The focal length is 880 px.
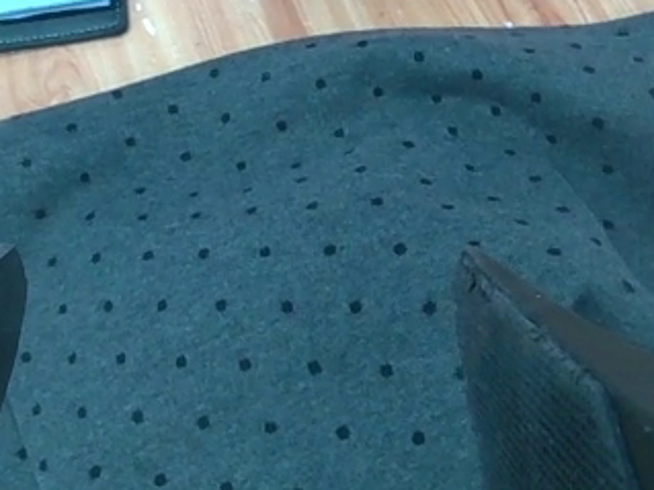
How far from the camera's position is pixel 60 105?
0.34 m

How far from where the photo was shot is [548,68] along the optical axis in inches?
12.72

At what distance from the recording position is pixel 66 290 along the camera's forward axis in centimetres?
32.4

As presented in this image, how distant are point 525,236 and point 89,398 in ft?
0.50

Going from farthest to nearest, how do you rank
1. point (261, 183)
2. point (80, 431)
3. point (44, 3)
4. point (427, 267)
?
point (44, 3)
point (261, 183)
point (80, 431)
point (427, 267)

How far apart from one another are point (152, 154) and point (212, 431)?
0.12 m

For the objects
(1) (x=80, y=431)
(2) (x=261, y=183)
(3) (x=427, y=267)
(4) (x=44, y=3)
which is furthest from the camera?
(4) (x=44, y=3)

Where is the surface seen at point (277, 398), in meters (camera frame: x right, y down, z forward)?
(-0.016, 0.047, 0.280)

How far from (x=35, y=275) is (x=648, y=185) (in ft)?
0.75

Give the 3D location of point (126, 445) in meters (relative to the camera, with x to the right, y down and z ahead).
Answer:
(-0.066, 0.064, 0.289)

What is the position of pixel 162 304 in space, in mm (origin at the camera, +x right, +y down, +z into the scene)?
(-56, 20, 302)

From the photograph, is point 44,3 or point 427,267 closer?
point 427,267

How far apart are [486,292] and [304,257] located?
164 millimetres

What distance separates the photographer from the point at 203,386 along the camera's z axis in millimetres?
288

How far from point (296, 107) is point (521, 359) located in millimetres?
245

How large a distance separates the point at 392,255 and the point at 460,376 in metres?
0.04

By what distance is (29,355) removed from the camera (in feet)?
1.06

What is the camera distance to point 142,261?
312 millimetres

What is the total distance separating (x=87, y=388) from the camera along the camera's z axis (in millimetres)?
303

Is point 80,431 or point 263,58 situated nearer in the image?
point 80,431

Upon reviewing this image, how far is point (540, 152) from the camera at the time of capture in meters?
0.34

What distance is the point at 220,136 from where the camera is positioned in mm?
349

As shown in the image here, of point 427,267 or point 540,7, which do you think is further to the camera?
point 540,7
